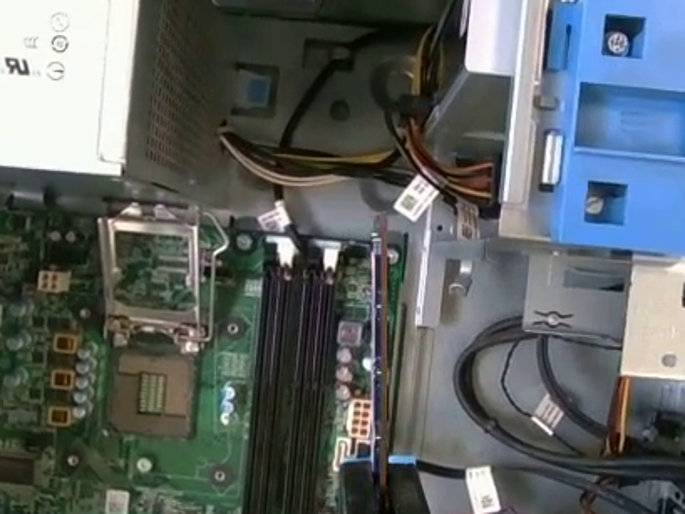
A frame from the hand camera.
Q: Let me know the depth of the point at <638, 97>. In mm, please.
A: The range from the camera to the point at <638, 97> is 178 mm.
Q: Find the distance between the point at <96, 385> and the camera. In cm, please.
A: The point at <96, 385> appears at a camera distance of 32.9 cm.
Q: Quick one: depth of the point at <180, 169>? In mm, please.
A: Seen from the camera, the point at <180, 169> lies at a depth of 248 mm.
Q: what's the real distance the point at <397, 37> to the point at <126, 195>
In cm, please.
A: Straight-line distance, the point at <397, 37> to the point at <126, 195>: 15.6 cm.
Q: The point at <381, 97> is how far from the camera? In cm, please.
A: The point at <381, 97> sits 33.8 cm from the camera.
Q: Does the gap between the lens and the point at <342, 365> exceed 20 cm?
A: yes
